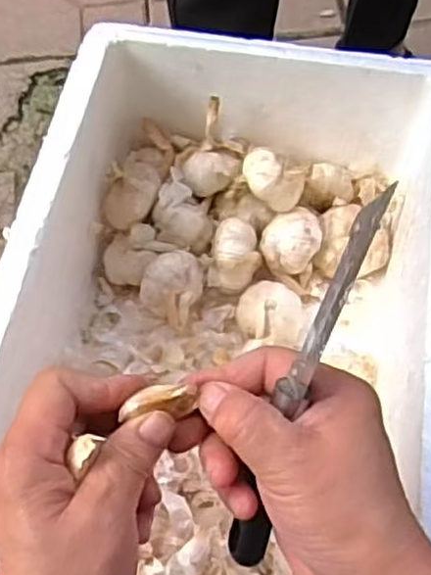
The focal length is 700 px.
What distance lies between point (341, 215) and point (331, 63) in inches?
4.86

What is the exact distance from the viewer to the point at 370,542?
0.260 metres

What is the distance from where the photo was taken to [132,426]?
0.287 metres

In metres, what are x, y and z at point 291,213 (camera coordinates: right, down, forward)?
(0.062, -0.061, 0.584)

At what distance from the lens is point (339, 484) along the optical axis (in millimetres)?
265

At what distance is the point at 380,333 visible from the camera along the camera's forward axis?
574 mm

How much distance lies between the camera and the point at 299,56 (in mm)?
535

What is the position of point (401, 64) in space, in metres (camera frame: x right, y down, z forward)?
(0.136, -0.164, 0.533)

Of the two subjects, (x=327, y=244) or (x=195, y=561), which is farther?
(x=327, y=244)

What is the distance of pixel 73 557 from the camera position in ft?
0.806

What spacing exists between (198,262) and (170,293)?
0.037m

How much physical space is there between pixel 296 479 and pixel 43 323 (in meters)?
0.271

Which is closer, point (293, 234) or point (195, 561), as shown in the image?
point (195, 561)

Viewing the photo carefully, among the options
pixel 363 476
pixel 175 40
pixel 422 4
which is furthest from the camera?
pixel 422 4

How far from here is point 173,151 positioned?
61.3 centimetres

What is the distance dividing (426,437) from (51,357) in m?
0.272

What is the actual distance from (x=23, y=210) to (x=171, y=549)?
0.791 ft

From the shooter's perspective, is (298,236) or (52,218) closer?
(52,218)

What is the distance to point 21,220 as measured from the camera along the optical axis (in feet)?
1.512

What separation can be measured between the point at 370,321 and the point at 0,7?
0.885 m

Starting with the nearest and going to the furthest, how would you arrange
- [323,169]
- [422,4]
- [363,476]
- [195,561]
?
1. [363,476]
2. [195,561]
3. [323,169]
4. [422,4]

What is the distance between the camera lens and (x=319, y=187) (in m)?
0.601

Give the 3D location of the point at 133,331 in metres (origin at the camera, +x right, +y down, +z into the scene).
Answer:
(-0.069, 0.037, 0.582)
